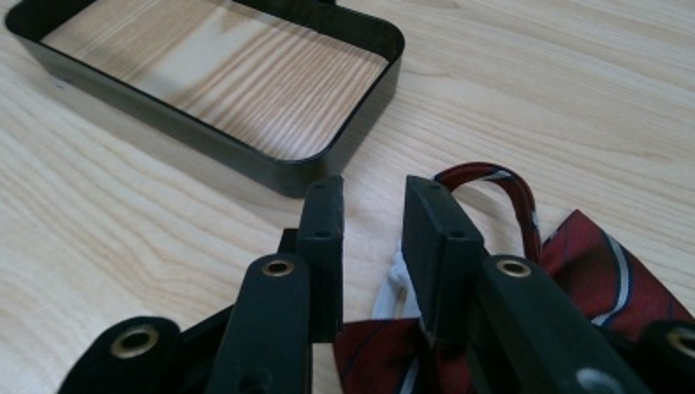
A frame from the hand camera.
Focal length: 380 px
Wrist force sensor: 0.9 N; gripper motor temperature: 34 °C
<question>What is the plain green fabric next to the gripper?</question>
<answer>The fabric isn't plain green; it's dark red with stripes, and it looks like a necktie.</answer>
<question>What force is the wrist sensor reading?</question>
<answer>The wrist force sensor reads 0.9 N.</answer>
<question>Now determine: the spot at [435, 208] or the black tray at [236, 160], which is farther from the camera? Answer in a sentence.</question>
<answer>My answer is the black tray at [236, 160].</answer>
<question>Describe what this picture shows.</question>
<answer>A black two-fingered gripper is over a light wooden surface, with a dark-rimmed rectangular tray or frame and a dark red striped fabric item, which looks like a necktie, nearby.</answer>
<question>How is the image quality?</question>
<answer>Slightly soft and grainy</answer>
